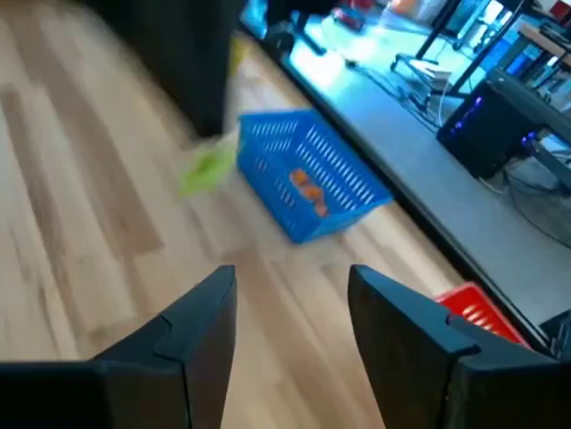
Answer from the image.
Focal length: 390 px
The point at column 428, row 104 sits 336.5 cm from the camera.
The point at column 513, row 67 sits 298.2 cm from the camera.
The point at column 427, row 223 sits 49.9 cm from the camera.
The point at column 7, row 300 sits 24.6 cm from the camera.
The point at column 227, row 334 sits 8.7 cm from the camera.
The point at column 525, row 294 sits 208.4 cm from the camera.
